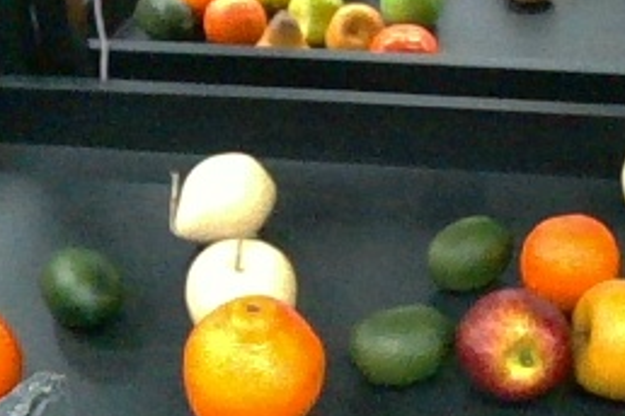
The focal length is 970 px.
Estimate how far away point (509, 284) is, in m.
0.822
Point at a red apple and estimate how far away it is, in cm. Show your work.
Location: (514, 334)
Endpoints: (456, 344), (570, 344)
Span in pixels = 570 − 456 = 114 px
Real span ≈ 8.0 cm
Depth = focal length × real span ÷ span in pixels = 970 × 8.0 ÷ 114 = 68.1 cm
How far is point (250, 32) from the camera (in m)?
1.263
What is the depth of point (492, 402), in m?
0.692
